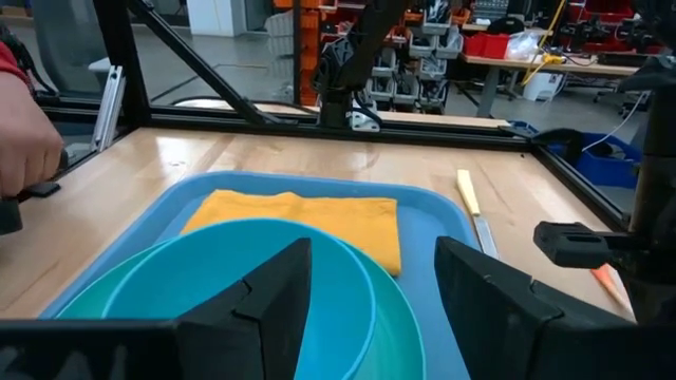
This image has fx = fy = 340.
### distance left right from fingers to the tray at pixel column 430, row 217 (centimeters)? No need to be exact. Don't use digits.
Ten centimetres right

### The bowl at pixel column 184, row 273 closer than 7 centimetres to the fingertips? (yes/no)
No

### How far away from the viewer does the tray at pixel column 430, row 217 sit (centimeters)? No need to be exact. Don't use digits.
Forty-two centimetres

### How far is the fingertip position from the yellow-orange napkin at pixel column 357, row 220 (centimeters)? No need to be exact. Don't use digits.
Twenty-eight centimetres

